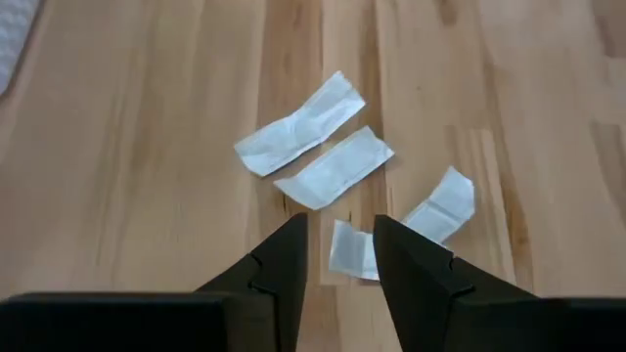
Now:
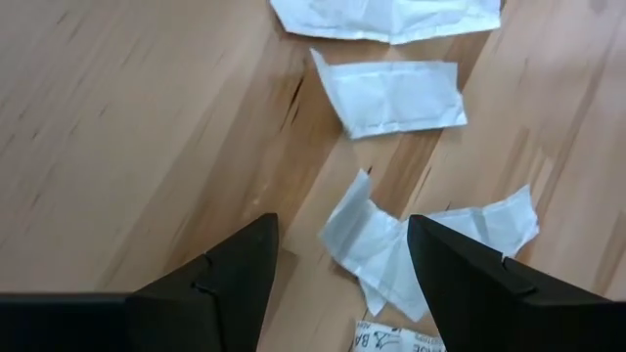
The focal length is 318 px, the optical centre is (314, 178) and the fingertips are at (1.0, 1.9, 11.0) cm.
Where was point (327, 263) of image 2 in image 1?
[355, 281]
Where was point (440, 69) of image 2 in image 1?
[359, 135]
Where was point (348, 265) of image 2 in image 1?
[368, 276]
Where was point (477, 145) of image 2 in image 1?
[417, 157]
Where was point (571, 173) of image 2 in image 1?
[512, 126]
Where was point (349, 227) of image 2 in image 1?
[354, 253]
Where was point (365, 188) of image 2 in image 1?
[346, 228]
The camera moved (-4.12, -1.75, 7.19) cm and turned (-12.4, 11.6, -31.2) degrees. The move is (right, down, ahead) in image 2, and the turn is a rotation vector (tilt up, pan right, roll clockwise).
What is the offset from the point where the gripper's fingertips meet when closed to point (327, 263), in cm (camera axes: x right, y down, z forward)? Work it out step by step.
Match in image 1: (355, 281)
Lens distortion: small
Without the rotation = (355, 281) rotated by (12.4, -11.6, 31.2) degrees = (254, 202)
Parallax in x = 254 - 327 = -73 px
Pixels from centre = 254 - 314 = -60 px
Depth = (focal length * move right - pixels from centre * move ahead) / parallax = (318 * (-4.12) - (-60) * 7.19) / (-73) = (-1310.16 - (-431.4)) / (-73) = -878.76 / (-73) = 12.0 cm
Right of the camera = (x - centre x) * depth / focal length = (327 - 314) * 12.0 / 318 = 0.5 cm
Down from the camera = (y - centre y) * depth / focal length = (263 - 178) * 12.0 / 318 = 3.2 cm
From the fingertips = (right, down, depth) - fingertips = (0.5, 3.2, 12.0) - (1.0, 1.9, 11.0) = (-0.5, 1.3, 1.0) cm
Between the fingers? maybe
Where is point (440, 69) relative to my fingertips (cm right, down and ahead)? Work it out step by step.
Match in image 1: (359, 135)
Lens distortion: small
Without the rotation = (359, 135) rotated by (12.4, -11.6, 31.2) degrees = (333, 80)
Parallax in x = 333 - 440 = -107 px
Pixels from centre = 333 - 314 = 19 px
Depth = (focal length * move right - pixels from centre * move ahead) / parallax = (318 * (-4.12) - 19 * 7.19) / (-107) = (-1310.16 - 136.61) / (-107) = -1446.77 / (-107) = 13.5 cm
Right of the camera = (x - centre x) * depth / focal length = (440 - 314) * 13.5 / 318 = 5.3 cm
Down from the camera = (y - centre y) * depth / focal length = (69 - 178) * 13.5 / 318 = -4.6 cm
From the fingertips = (right, down, depth) - fingertips = (5.3, -4.6, 13.5) - (1.0, 1.9, 11.0) = (4.3, -6.5, 2.5) cm
Between the fingers? no
